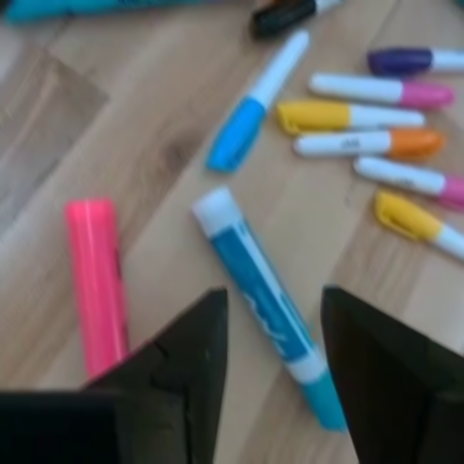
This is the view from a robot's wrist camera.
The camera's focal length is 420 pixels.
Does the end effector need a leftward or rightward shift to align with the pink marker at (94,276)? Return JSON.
{"value": "left"}
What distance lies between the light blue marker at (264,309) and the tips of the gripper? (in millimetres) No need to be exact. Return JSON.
{"value_mm": 71}
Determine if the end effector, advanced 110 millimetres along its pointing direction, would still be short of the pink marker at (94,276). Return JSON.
{"value": false}
